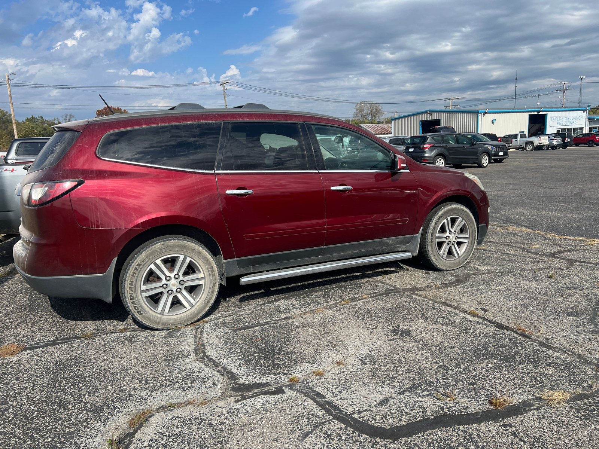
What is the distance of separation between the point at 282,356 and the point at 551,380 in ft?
5.88

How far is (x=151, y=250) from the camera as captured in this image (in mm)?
3449

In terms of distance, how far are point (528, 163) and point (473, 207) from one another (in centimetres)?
2101

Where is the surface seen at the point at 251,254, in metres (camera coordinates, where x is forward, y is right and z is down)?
(3.87, -0.44, 0.28)

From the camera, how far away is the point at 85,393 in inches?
107

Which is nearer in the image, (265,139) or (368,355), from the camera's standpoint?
(368,355)

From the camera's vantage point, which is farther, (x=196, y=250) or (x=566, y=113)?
(x=566, y=113)

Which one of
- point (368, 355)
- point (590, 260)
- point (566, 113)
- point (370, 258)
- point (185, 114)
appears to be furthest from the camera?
point (566, 113)

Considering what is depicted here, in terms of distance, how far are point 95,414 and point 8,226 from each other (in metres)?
3.94

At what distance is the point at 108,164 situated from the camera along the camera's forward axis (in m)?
3.34

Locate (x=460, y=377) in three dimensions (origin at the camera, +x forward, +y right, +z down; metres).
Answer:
(2.75, 1.06, 1.00)

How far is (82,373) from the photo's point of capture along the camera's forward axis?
2959mm

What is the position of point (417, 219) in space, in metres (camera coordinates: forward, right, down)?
(4.69, 1.32, -0.06)

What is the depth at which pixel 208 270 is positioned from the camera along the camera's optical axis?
3.70 meters

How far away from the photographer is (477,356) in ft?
9.88

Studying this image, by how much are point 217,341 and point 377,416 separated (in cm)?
148

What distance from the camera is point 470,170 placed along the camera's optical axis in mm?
19953

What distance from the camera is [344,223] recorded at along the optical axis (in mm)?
4211

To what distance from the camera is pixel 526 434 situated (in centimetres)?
222

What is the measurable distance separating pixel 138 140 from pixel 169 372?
1.88 metres

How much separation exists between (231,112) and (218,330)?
6.48 feet

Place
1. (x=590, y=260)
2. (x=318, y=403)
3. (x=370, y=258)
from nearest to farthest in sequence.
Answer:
(x=318, y=403) < (x=370, y=258) < (x=590, y=260)

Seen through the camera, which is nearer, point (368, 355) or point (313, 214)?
point (368, 355)
